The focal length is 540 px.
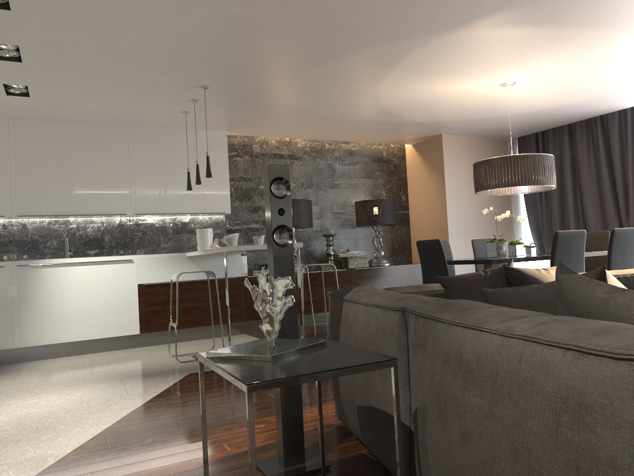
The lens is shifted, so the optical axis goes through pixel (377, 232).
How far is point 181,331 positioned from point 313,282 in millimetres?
1670

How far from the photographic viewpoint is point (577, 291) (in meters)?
1.50

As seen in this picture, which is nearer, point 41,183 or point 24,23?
point 24,23

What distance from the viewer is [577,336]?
1.13m

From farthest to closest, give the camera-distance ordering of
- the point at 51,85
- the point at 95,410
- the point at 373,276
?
the point at 373,276, the point at 51,85, the point at 95,410

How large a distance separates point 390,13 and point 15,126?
4398 mm

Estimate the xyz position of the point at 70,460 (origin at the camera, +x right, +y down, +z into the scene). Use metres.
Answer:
(-1.41, 1.05, 2.51)

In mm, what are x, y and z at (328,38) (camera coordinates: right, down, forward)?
(-362, -1457, 4085)

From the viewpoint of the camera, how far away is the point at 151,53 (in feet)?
13.7

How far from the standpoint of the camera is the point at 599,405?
1.00 metres

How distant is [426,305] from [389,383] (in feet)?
1.25

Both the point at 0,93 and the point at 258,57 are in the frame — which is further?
the point at 0,93

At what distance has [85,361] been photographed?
5.23 m

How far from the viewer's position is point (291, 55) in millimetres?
4391

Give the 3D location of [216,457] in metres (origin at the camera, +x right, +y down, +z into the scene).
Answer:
(-0.72, 1.01, 2.44)

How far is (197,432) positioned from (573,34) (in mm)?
3880

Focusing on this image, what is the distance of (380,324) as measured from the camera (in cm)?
211

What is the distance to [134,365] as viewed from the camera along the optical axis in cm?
485

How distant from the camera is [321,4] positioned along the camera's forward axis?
3526 millimetres

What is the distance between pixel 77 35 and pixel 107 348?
10.9ft

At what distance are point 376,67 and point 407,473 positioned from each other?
3696mm

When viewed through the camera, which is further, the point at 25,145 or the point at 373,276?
the point at 373,276

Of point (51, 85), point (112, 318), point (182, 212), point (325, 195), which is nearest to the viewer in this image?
point (51, 85)
